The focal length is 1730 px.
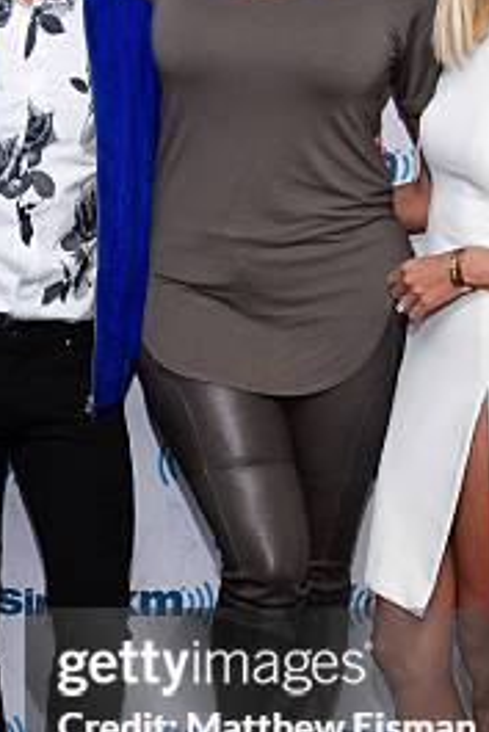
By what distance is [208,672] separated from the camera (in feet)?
10.1

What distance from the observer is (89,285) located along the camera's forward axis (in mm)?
2642

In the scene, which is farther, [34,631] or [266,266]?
[34,631]

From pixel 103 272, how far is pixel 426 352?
501 mm

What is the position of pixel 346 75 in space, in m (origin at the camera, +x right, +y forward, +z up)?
(0.15, 2.61, 0.43)

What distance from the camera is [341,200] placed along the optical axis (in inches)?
106

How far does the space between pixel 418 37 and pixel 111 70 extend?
0.47 meters

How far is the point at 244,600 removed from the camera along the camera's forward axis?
2800 mm

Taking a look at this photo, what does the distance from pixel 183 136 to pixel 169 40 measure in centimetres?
15

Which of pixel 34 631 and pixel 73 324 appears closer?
pixel 73 324

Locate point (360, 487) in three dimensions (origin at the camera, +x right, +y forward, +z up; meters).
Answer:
(0.19, 2.84, -0.20)

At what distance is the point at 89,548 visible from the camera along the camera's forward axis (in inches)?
109

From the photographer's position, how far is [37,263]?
2.59 metres

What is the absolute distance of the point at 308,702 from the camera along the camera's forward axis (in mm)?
2971

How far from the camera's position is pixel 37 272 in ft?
8.49

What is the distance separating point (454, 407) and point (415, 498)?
0.16 meters

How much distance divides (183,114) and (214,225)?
18 centimetres

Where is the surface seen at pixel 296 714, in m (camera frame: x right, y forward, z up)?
(0.09, 2.96, -0.60)

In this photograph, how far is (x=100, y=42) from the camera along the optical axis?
102 inches

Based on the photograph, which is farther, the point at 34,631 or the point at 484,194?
the point at 34,631

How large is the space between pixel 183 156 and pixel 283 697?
0.92m
